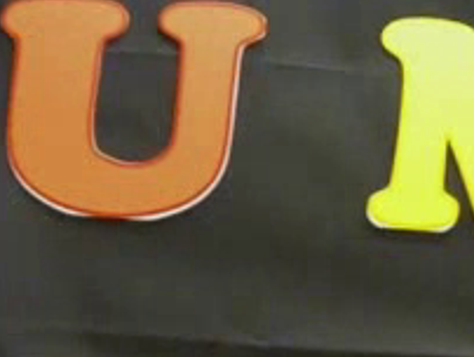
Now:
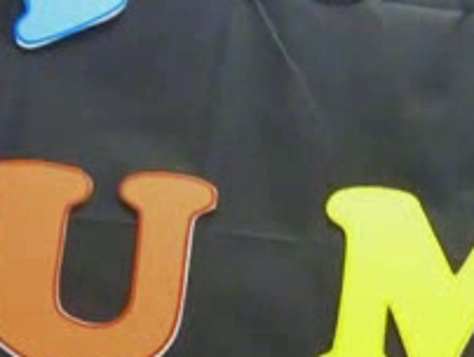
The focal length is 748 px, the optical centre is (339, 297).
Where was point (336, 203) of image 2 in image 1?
[392, 33]
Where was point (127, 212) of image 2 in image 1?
[168, 43]
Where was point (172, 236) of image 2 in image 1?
[218, 66]
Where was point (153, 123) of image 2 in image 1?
out of view
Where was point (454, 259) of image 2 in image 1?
out of view
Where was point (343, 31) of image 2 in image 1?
out of view
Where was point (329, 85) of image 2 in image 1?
out of view
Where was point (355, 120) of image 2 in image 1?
out of view
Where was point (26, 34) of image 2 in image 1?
out of view
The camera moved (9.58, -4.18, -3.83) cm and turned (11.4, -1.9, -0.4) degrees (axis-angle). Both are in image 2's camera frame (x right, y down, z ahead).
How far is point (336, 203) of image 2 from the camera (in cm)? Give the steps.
Same point in image 1: (392, 33)
Lens distortion: too large to triangulate
Estimated depth ≈ 91.1 cm
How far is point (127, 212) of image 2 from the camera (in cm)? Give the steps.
Same point in image 1: (168, 43)
Lens distortion: too large to triangulate
Estimated depth ≈ 90.1 cm
